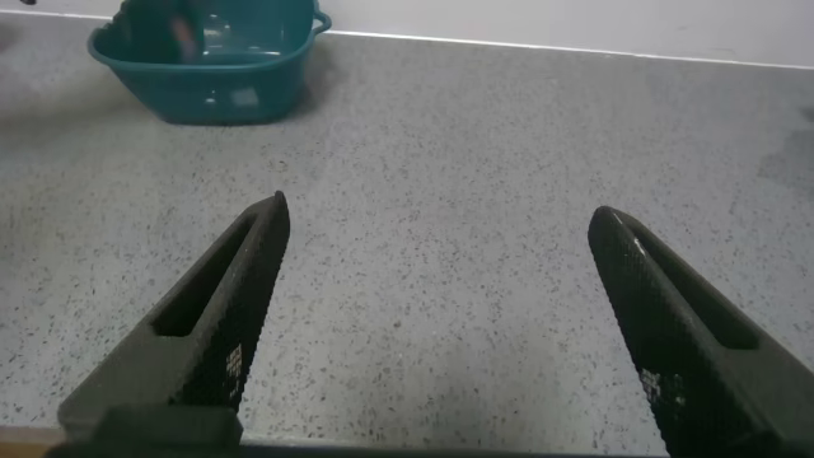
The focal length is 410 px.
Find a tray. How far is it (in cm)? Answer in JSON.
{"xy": [209, 76], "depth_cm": 36.7}
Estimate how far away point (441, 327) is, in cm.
28.2
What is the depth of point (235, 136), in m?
0.421
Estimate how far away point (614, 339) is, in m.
0.281
